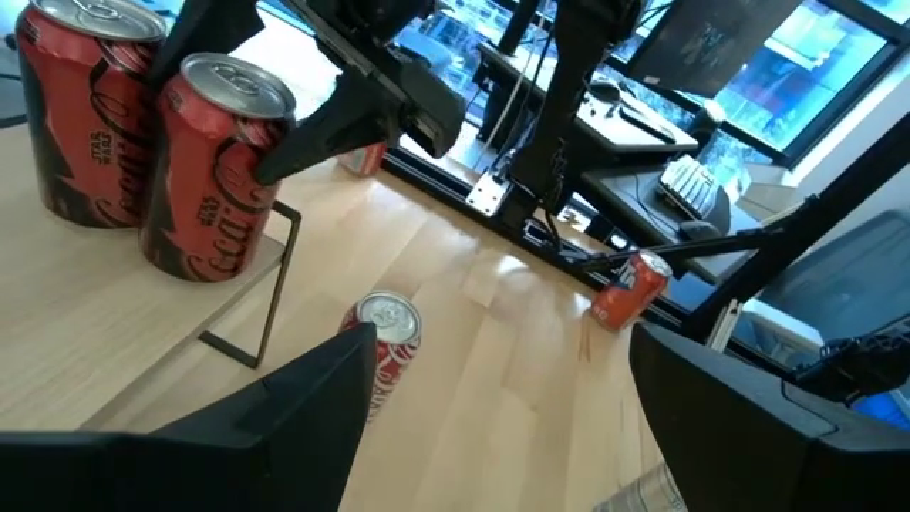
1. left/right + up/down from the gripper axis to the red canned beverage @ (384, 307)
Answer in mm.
In the gripper frame, pointing the fingers straight at the red canned beverage @ (384, 307) calls for a shift of 70 mm left and 105 mm down.
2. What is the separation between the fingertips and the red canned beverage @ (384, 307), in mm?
Straight-line range from the fingertips to the red canned beverage @ (384, 307): 268 mm.
